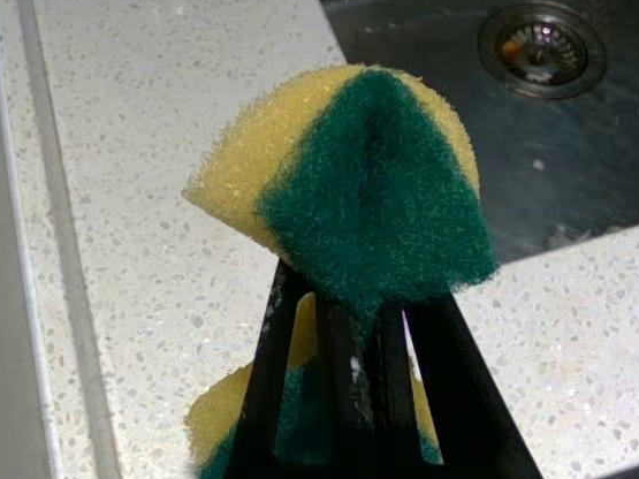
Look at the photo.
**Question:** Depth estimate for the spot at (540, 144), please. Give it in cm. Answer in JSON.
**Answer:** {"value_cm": 66}

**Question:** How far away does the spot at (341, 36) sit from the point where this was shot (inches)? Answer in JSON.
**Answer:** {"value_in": 28}

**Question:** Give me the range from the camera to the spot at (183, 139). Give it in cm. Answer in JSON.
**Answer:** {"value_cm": 38}

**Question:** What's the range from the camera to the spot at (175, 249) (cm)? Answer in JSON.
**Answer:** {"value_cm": 34}

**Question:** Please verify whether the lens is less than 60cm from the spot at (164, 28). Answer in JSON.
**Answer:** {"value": true}

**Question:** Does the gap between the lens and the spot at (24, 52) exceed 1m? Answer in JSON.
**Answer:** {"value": false}

